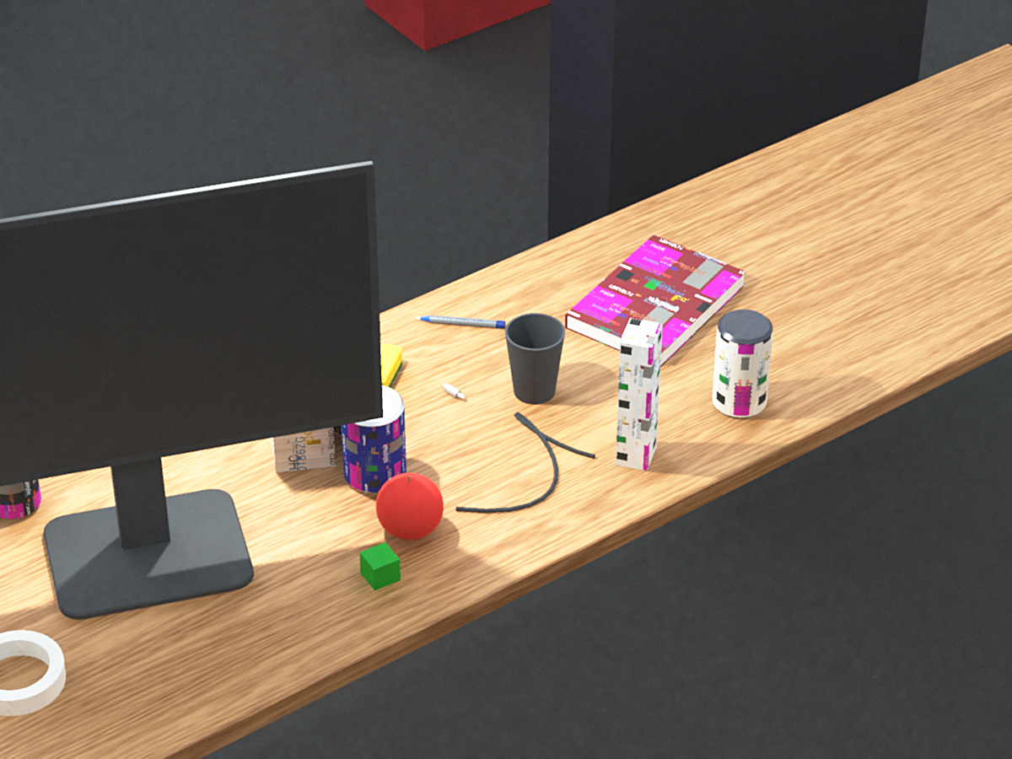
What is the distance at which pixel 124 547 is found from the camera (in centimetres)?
295.1

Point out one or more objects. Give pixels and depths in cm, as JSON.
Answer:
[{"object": "can", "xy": [742, 363], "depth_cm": 309.0}, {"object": "monitor", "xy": [180, 363], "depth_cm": 279.7}]

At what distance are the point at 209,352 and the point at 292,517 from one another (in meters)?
0.29

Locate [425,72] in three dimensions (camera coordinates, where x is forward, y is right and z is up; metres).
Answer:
(5.297, -0.164, 0.624)

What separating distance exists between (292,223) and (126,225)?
17.5cm

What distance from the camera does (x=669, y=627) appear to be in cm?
406.3

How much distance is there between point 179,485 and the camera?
305.4cm

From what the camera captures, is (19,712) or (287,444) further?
(287,444)

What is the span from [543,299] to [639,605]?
91.0 centimetres

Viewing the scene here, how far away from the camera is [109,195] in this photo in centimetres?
496.4

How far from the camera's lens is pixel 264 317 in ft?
9.15

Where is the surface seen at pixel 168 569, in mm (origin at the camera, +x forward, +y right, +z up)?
(2928, -380, -214)

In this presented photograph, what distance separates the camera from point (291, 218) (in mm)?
2719

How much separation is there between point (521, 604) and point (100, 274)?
60.81 inches

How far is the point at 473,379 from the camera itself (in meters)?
3.21

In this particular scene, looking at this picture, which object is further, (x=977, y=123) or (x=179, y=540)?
(x=977, y=123)

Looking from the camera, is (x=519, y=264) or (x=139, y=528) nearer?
(x=139, y=528)

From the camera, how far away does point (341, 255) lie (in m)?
2.77
